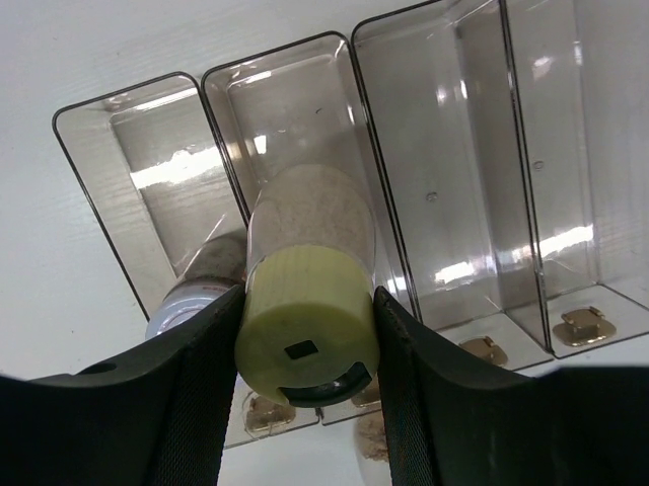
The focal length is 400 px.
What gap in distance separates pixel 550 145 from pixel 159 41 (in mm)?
271

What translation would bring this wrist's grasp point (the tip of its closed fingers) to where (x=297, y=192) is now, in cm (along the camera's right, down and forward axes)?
(-0.6, -4.0, 2.4)

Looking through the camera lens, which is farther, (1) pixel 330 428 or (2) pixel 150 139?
(1) pixel 330 428

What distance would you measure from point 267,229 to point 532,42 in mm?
227

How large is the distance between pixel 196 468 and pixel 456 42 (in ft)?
0.894

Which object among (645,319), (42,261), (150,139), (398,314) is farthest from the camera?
(645,319)

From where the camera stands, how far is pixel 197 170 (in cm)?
27.2

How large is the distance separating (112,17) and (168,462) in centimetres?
26.5

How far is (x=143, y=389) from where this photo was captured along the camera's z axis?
0.064m

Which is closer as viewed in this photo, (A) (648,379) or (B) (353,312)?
(A) (648,379)

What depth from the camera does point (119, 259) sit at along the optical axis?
0.886 ft

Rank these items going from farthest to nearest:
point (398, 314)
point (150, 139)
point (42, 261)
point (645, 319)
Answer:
point (645, 319)
point (42, 261)
point (150, 139)
point (398, 314)

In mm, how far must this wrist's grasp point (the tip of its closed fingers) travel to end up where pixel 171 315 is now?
86

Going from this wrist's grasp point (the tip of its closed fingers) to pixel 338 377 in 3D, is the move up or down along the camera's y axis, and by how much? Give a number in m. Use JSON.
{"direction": "down", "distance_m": 0.025}

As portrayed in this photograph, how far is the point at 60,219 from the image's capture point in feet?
0.908

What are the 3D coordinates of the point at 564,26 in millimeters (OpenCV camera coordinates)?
(156, -143, 256)

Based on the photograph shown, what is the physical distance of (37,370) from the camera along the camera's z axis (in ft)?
1.026

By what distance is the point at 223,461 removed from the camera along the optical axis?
0.346 metres

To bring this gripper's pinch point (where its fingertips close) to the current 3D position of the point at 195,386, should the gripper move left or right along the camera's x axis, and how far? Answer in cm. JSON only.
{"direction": "left", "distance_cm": 2.2}

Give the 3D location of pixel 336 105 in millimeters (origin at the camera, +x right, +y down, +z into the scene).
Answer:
(8, -94, 264)

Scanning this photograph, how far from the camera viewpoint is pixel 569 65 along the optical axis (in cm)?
26.4

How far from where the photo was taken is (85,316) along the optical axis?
0.987 feet

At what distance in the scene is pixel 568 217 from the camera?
0.975ft

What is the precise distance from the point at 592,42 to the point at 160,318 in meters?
0.316

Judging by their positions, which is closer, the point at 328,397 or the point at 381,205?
the point at 328,397

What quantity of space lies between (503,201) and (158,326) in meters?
0.244

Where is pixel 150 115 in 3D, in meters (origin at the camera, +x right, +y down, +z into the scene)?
(-0.114, -0.086, 0.259)
